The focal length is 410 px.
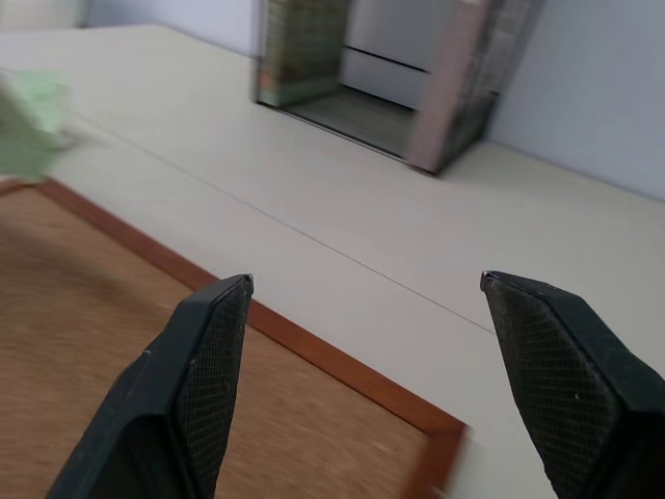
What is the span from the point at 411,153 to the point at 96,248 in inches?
13.69

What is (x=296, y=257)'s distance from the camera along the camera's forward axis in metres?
0.33

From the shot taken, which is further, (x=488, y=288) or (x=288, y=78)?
(x=288, y=78)

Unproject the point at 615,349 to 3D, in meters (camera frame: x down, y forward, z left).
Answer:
(0.016, 0.065, -0.046)

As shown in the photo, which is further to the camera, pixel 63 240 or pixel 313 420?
pixel 63 240

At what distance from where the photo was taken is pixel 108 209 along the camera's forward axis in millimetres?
344

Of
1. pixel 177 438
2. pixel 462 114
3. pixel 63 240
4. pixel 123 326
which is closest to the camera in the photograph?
pixel 177 438

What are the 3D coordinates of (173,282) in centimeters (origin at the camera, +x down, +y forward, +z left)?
(2.1, 27.0, 10.2)

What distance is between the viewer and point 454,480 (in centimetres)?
20.0

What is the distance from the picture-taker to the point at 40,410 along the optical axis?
19.1cm

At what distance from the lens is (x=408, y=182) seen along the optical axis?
18.18 inches

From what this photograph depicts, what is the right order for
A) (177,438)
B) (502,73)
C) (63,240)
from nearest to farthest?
(177,438) → (63,240) → (502,73)

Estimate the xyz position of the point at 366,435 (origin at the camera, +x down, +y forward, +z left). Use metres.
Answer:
(0.092, 0.204, -0.019)

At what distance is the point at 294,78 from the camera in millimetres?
581

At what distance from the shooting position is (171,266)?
280 millimetres

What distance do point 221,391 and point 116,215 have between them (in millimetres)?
309

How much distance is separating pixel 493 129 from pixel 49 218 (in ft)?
1.89

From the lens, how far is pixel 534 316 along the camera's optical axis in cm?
7.8

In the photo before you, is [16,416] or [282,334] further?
[282,334]

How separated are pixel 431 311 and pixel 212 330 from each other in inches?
9.74

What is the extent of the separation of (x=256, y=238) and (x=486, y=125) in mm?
435

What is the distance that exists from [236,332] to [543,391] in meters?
0.06

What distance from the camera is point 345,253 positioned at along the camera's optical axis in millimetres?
343
